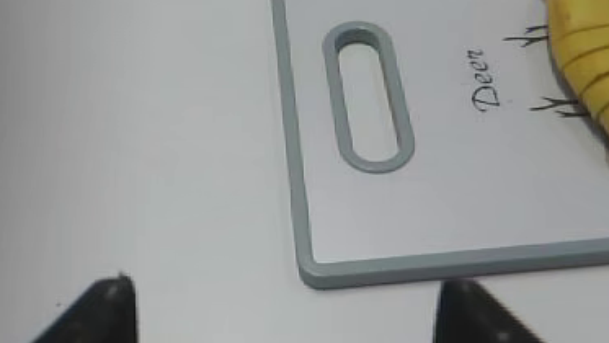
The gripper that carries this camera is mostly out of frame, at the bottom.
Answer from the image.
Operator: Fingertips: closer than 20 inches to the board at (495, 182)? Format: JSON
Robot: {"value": true}
